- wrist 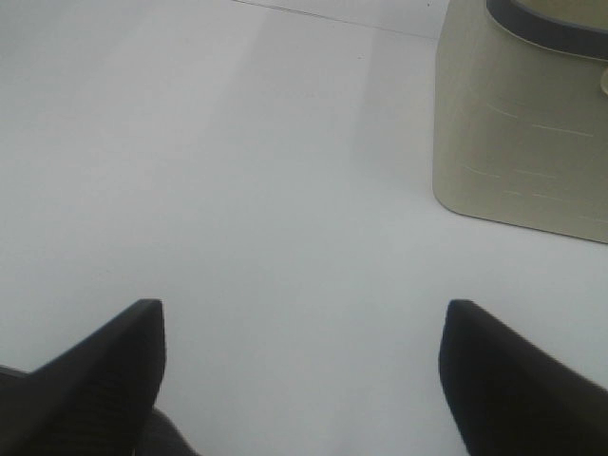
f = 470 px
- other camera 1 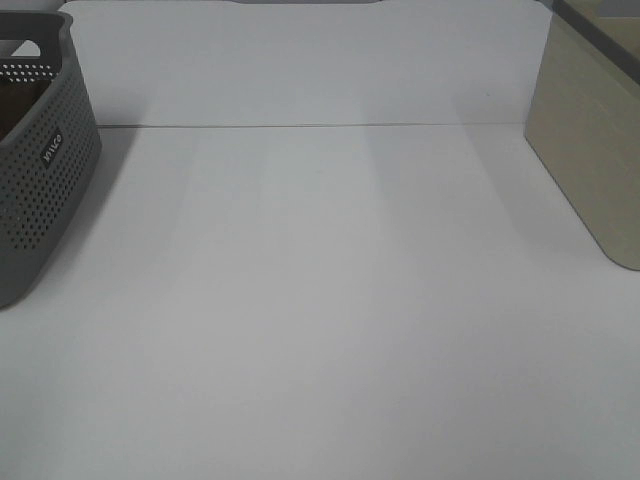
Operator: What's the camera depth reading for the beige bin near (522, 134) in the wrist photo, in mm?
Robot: Roughly 377 mm from the viewpoint.
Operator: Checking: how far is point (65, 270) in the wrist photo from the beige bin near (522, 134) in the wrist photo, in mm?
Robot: Somewhere around 382 mm.
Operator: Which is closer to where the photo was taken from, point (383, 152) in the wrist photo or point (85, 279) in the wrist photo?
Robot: Looks like point (85, 279) in the wrist photo.
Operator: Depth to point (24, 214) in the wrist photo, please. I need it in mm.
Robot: Maybe 420 mm.
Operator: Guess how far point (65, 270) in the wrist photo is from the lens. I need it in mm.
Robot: Close to 388 mm.
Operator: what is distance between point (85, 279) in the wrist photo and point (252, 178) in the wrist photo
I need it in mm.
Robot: Around 175 mm.
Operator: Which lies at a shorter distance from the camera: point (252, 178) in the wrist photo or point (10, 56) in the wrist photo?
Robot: It's point (252, 178) in the wrist photo.
